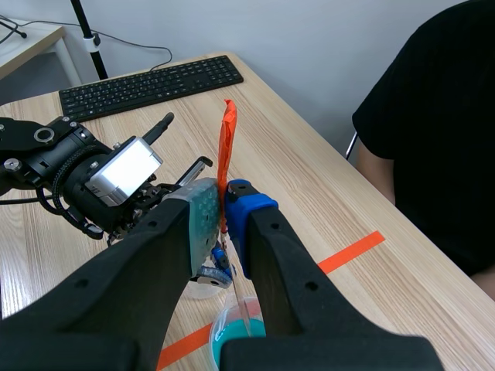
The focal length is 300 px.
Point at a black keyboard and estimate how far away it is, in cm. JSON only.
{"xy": [109, 97], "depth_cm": 69.1}
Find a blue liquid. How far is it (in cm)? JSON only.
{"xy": [234, 330], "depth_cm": 36.5}
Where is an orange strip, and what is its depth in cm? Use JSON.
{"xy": [195, 340], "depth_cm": 38.8}
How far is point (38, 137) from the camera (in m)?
0.261
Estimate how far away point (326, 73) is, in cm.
84.7
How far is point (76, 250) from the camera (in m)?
0.463
